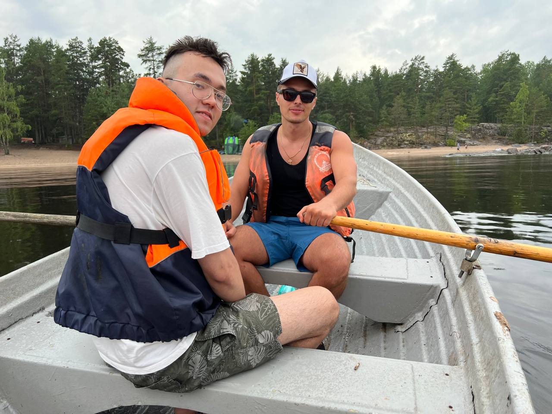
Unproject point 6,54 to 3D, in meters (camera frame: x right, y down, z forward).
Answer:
(-30.84, -17.41, 41.81)

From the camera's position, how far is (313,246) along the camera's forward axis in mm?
1928

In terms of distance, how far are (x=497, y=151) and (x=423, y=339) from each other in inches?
1725

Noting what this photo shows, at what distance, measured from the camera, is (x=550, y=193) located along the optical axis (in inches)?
379

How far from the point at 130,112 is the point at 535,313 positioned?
3654mm

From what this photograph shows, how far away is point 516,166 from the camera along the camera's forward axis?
755 inches

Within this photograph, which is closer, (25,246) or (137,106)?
(137,106)

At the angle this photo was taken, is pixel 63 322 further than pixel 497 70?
No

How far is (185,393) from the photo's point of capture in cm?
120

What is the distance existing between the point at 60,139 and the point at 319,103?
31865mm

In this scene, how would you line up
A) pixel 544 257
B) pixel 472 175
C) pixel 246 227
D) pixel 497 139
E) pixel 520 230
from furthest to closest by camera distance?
pixel 497 139
pixel 472 175
pixel 520 230
pixel 246 227
pixel 544 257

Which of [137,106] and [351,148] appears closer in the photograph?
[137,106]

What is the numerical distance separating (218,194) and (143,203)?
34cm

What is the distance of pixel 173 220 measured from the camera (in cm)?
108

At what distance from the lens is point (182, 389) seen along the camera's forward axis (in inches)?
45.8

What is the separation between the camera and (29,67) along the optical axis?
1614 inches

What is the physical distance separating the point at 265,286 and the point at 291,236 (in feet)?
1.03

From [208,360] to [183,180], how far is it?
57cm

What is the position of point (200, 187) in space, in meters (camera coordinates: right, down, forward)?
(-0.22, -0.06, 1.08)

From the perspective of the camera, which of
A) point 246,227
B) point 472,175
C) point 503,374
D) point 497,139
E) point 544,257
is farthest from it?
point 497,139

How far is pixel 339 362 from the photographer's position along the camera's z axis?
127cm

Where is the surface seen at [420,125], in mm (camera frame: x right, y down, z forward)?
(20417, -11567, 51688)

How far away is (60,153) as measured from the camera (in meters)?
36.2
